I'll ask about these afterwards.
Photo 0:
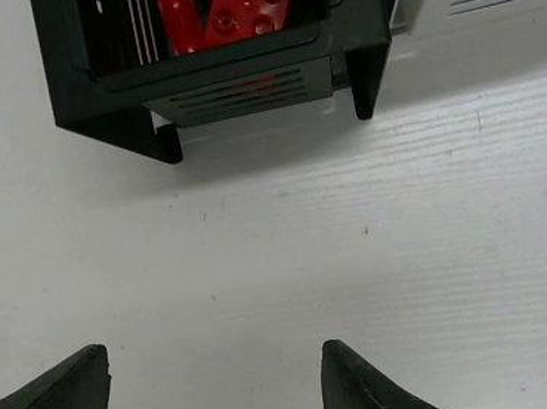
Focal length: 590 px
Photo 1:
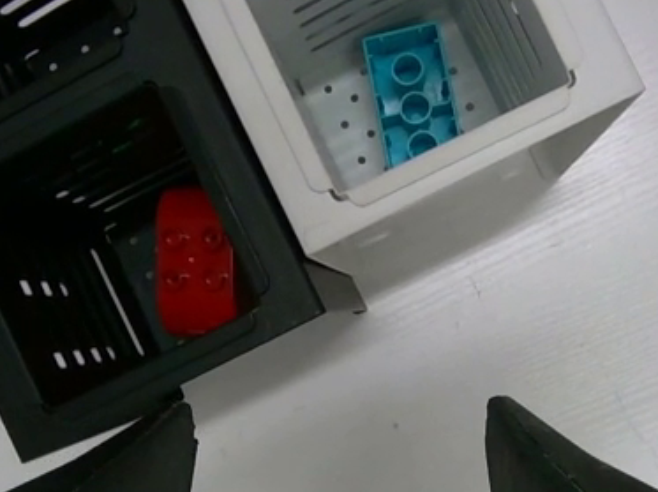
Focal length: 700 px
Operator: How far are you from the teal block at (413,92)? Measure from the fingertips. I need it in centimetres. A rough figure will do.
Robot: 18 cm
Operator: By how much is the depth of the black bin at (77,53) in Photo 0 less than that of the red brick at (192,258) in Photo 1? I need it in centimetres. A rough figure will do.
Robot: 9 cm
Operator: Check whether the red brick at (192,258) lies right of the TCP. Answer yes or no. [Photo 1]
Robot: No
